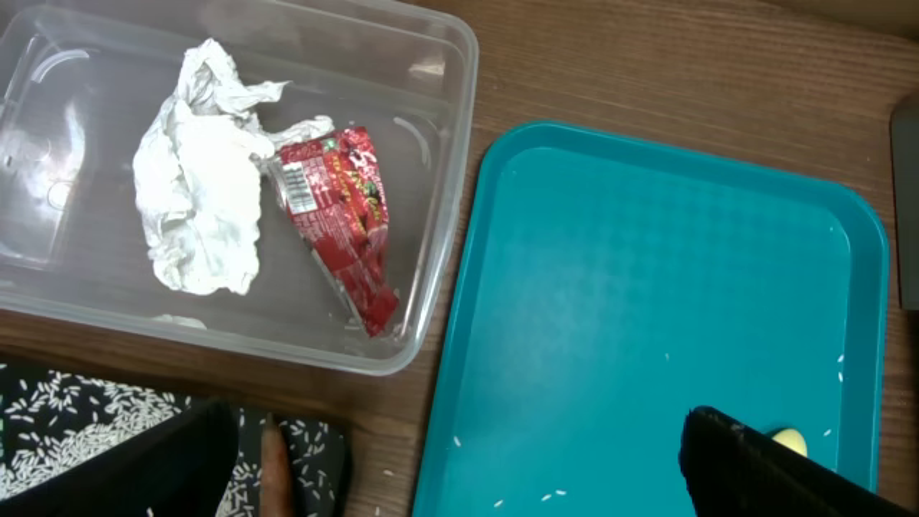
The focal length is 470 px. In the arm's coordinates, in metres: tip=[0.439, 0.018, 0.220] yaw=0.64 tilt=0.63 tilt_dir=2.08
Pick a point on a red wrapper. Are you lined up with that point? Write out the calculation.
Red wrapper: at (330, 185)
Where the gripper would land if lowered vertically: (428, 363)
Offset right in the picture: about -0.067 m
Offset up in the picture: about 0.113 m
Picture right, in the arm's axes = (cos(yaw), sin(yaw)) = (cos(0.64), sin(0.64)) = (0.802, 0.597)
Picture up, in the arm's axes = (-sin(yaw), cos(yaw)) = (-0.597, 0.802)
Move = offset right * picture right + offset up * picture up = -0.067 * (0.802, 0.597) + 0.113 * (-0.597, 0.802) = (-0.121, 0.051) m
Goal = tip + move = (0.439, 0.018) + (-0.121, 0.051) = (0.318, 0.069) m
Length of the move = sqrt((-0.121)^2 + 0.051^2) = 0.131 m
Lined up (within 0.02 m)? 0.131 >= 0.02, so no
